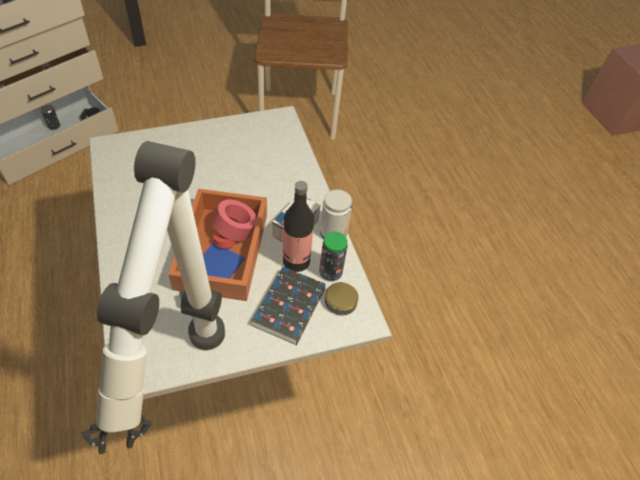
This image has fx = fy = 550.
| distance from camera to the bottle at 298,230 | 1.34m. |
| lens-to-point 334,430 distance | 1.98m. |
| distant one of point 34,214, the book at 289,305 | Point 34,214. |
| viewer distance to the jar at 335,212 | 1.45m. |
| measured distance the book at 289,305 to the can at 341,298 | 0.13m. |
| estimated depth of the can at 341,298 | 1.40m. |
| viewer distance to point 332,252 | 1.37m. |
